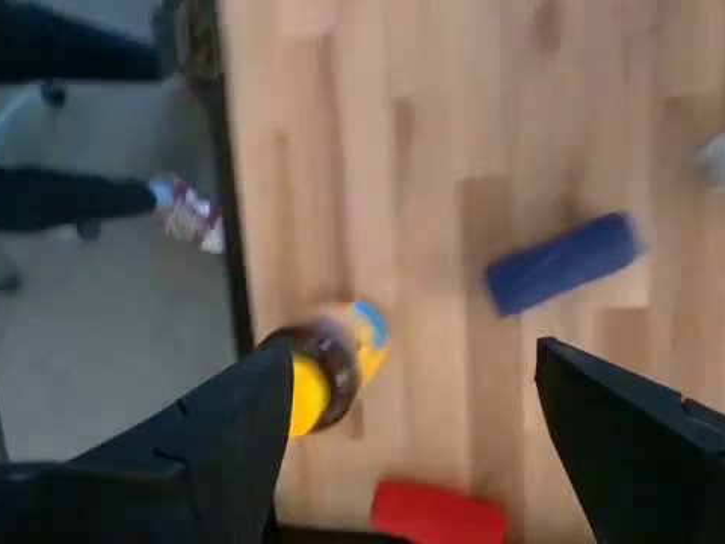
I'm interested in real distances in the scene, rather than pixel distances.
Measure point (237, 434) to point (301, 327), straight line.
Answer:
25.6 cm
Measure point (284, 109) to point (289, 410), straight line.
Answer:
34.2 cm
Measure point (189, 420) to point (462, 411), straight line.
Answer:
35.7 cm
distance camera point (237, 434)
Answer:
7.3 cm
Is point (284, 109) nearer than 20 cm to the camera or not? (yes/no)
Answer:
no
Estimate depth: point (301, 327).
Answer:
32.8 cm
